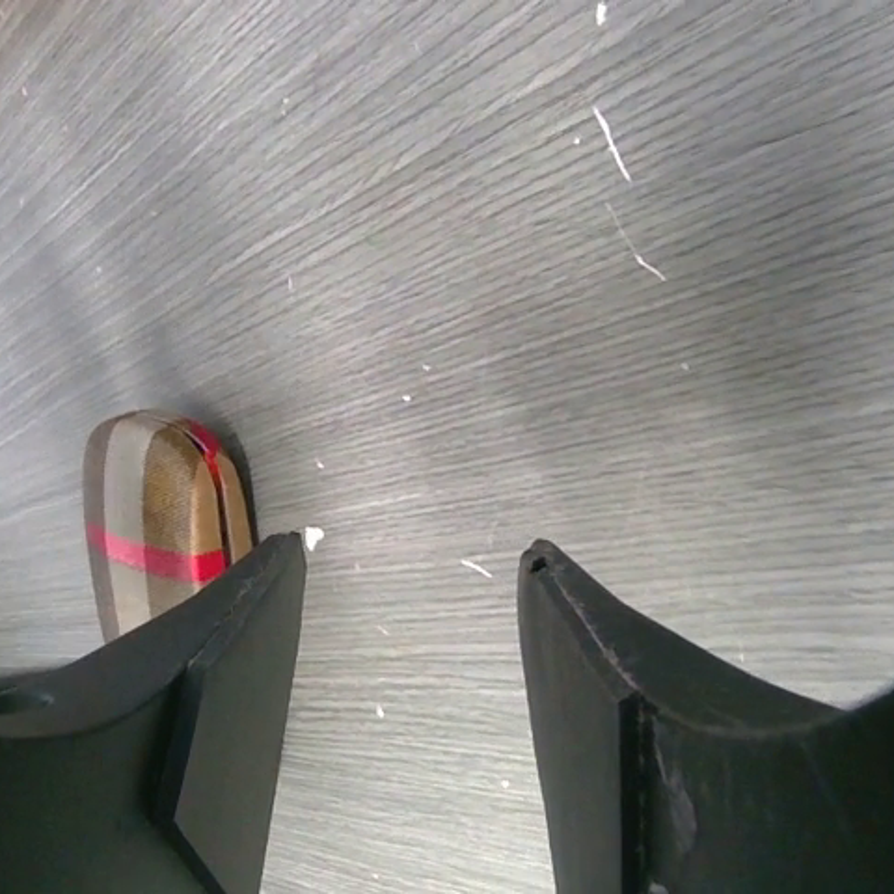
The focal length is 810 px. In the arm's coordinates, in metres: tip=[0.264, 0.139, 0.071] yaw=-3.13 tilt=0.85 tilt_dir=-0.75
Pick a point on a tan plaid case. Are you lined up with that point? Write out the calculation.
Tan plaid case: pixel (170, 531)
Spot straight below the gripper: (570, 467)
Error right in the image ≈ -0.120 m
Error up in the image ≈ -0.040 m
Image right, in the arm's axes = (cos(yaw), sin(yaw)) = (cos(-3.13), sin(-3.13)) = (-1.000, -0.012)
Image up, in the arm's axes = (-sin(yaw), cos(yaw)) = (0.012, -1.000)
Move = error right × image right + error up × image up = -0.120 × (-1.000, -0.012) + (-0.040) × (0.012, -1.000) = (0.120, 0.041) m
Target = tip + move = (0.264, 0.139) + (0.120, 0.041) = (0.384, 0.180) m
Length of the move = √(0.120² + 0.041²) = 0.127 m
Lined up (within 0.02 m)? 0.127 ≥ 0.02, so no
